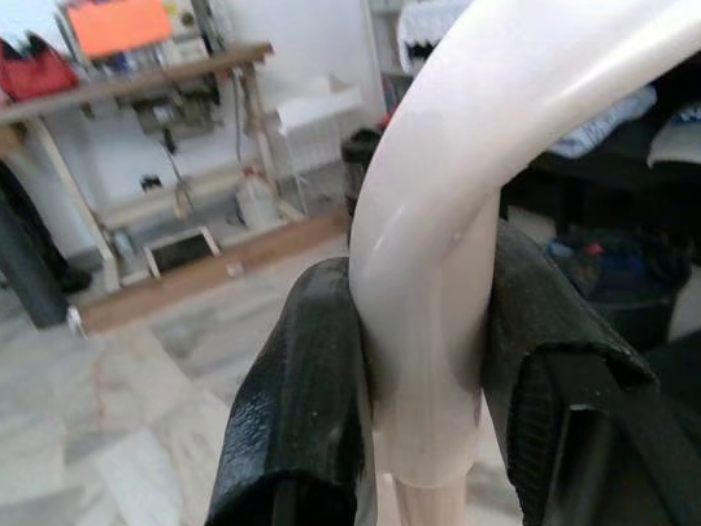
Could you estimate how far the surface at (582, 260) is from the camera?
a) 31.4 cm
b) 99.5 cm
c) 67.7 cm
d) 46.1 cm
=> b
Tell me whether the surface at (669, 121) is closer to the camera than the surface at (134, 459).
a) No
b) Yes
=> b
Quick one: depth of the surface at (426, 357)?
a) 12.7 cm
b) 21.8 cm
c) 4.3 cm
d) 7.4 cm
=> d
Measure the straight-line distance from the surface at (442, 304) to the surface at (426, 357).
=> 1.0 cm
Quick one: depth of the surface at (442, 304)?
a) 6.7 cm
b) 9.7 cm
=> a
